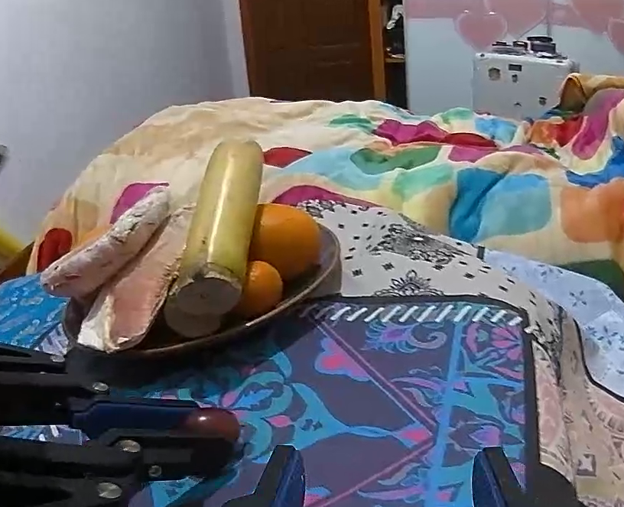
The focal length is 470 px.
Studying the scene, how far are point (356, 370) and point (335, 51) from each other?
2.64 metres

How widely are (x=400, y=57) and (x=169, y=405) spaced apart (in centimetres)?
206.3

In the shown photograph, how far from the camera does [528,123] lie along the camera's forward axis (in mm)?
968

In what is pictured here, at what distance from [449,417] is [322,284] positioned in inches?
5.07

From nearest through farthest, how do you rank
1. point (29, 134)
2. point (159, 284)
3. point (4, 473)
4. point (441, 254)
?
point (4, 473) → point (159, 284) → point (441, 254) → point (29, 134)

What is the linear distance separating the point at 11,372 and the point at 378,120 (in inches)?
35.69

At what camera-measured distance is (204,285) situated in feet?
0.71

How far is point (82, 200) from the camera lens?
0.77m

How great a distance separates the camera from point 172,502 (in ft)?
0.54

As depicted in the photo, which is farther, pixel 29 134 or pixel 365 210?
pixel 29 134

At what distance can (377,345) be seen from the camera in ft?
0.78

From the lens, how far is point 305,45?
260.3cm

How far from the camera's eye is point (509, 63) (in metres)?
1.49

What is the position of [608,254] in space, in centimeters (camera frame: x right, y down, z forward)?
(30.1, -1.1, 42.0)

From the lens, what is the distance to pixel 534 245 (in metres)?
0.45

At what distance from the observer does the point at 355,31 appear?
96.93 inches

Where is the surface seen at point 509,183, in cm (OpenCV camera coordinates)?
(23.8, -9.3, 54.4)

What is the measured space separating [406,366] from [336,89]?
8.635ft

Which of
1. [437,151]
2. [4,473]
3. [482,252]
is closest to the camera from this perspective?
[4,473]

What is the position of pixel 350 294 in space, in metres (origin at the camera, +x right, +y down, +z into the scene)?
(0.024, 0.025, 0.289)

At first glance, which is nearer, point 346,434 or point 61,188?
point 346,434

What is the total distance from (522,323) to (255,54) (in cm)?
282.8

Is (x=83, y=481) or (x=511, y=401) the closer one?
(x=83, y=481)
